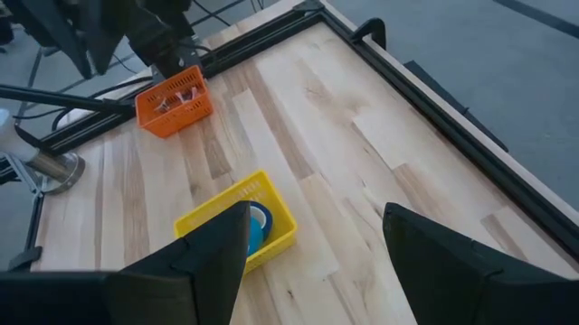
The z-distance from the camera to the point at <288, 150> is 50.6 cm.
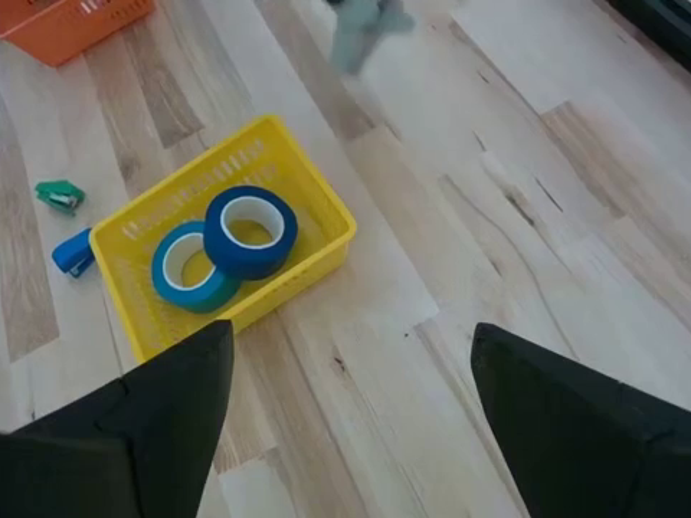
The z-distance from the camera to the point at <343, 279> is 32.3 cm.
